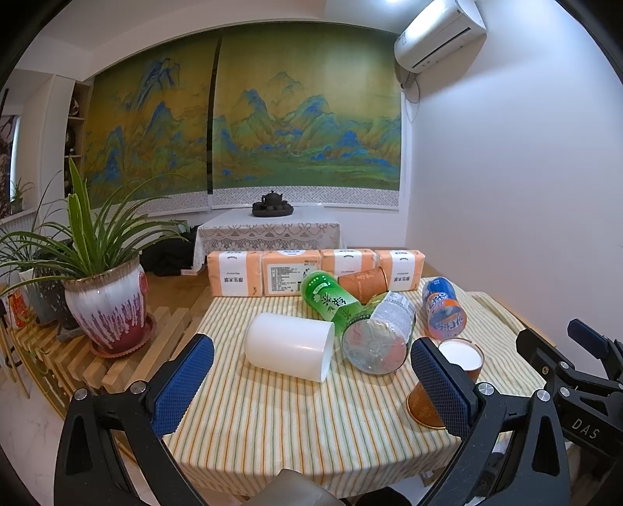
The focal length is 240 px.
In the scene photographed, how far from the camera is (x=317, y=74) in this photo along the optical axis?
56.59 inches

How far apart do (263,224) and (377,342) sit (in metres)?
0.974

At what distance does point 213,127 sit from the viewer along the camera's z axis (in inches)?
60.19

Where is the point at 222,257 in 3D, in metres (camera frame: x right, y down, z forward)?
(-0.179, -0.015, 0.454)

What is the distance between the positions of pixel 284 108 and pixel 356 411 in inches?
74.74

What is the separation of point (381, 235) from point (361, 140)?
2.634ft

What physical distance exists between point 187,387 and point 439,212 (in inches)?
65.75

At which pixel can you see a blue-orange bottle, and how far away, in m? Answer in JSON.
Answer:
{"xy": [444, 307], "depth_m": 0.330}

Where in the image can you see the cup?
(460, 360)

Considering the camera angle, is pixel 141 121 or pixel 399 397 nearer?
pixel 399 397

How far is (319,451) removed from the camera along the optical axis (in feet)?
0.597

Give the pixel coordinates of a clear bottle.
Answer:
(379, 336)

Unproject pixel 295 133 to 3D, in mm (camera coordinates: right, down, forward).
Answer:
(-127, -996, 1618)

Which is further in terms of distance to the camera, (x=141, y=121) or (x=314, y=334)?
(x=141, y=121)

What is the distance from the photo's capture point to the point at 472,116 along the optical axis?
3.027ft

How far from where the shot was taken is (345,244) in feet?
6.399

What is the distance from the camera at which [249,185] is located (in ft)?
5.705

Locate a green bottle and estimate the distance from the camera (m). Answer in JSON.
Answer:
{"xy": [327, 301], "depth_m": 0.373}

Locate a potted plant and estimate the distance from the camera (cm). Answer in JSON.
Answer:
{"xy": [108, 307], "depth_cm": 25.0}

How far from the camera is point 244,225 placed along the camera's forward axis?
114.7 centimetres

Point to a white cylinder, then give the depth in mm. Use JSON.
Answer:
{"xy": [290, 346], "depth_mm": 252}

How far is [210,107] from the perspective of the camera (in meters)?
1.453
